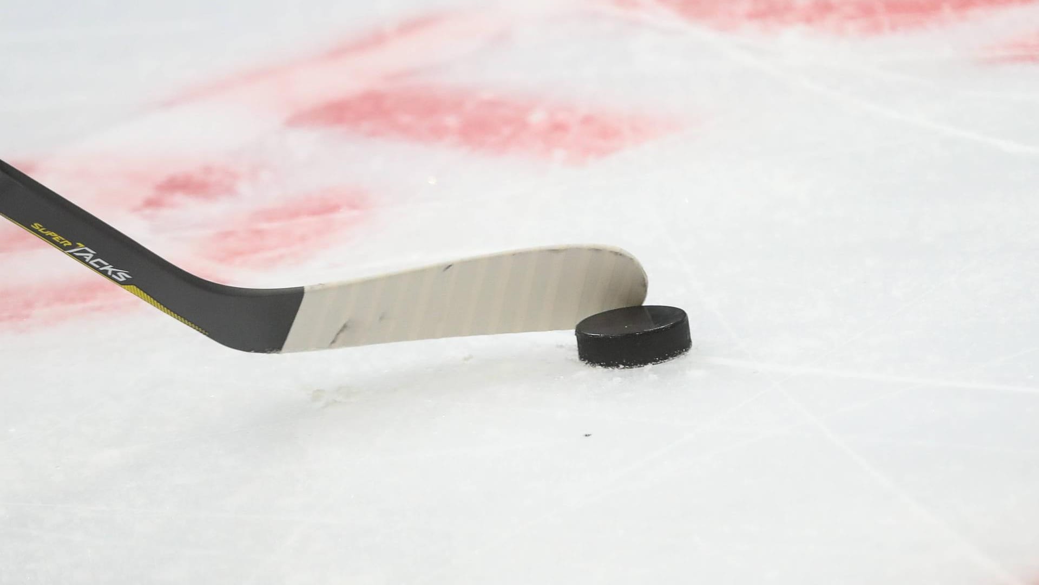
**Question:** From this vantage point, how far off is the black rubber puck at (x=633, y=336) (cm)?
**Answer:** Maybe 108.5 centimeters.

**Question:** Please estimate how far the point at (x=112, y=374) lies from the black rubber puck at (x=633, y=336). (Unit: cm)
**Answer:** Roughly 40.4 centimeters in a straight line.

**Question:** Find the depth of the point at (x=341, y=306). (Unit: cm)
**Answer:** 109.7 centimeters or so.

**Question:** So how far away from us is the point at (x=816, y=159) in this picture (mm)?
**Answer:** 1472 millimeters from the camera.

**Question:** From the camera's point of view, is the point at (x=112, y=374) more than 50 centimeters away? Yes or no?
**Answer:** yes

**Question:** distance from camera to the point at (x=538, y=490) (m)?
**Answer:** About 0.960 meters.

